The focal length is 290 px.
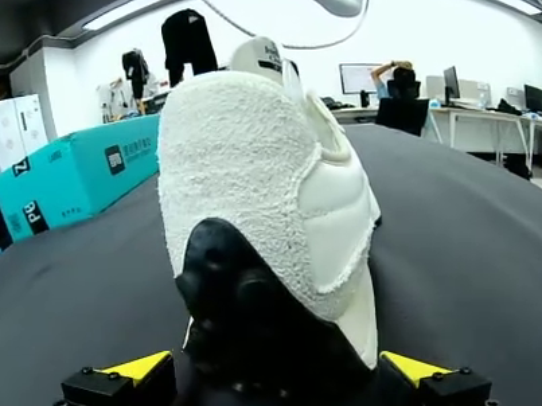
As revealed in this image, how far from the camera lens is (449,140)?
2760mm

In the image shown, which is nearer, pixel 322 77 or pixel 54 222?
pixel 54 222

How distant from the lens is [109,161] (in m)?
0.497

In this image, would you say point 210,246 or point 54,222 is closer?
point 210,246

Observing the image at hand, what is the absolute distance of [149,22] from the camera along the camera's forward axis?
2.803 m

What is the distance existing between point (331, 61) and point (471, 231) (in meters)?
3.202

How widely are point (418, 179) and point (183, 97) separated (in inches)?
12.77

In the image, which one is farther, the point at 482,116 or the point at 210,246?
the point at 482,116

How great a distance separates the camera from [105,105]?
314.4 cm

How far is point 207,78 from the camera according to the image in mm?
76

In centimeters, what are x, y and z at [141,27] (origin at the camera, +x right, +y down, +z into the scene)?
(-159.7, -229.1, 282.5)

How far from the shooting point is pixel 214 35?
2.835 meters

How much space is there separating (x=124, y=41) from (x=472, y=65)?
4433 mm

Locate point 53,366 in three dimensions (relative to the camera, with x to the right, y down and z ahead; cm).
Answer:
(-14.3, 9.6, 11.9)

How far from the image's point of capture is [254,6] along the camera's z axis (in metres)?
2.709

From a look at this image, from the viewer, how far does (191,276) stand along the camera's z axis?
0.251ft

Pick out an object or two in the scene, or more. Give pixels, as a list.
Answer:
- shoe (266, 176)

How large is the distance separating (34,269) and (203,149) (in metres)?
0.365
